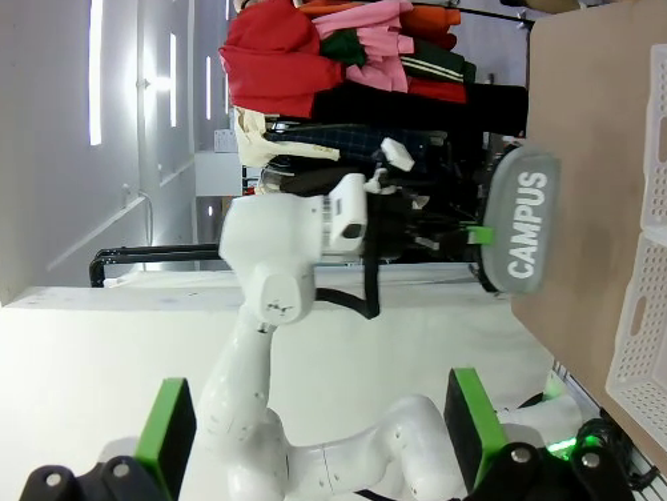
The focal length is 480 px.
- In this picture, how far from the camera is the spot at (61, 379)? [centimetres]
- about 184.7 centimetres
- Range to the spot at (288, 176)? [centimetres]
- about 184.3 centimetres
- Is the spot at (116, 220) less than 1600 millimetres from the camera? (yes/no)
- no
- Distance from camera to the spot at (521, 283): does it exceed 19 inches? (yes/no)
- yes
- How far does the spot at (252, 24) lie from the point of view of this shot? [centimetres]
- about 163.4 centimetres
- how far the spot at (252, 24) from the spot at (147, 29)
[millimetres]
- about 2591 millimetres
